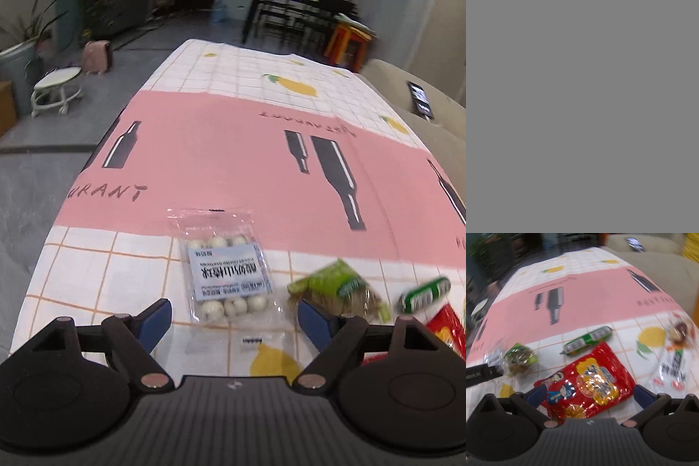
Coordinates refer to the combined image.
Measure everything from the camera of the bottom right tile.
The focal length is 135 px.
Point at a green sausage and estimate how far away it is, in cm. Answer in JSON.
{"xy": [588, 341], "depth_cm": 20.5}
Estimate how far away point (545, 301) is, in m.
0.332
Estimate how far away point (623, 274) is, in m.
0.377
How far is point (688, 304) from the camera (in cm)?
27.7
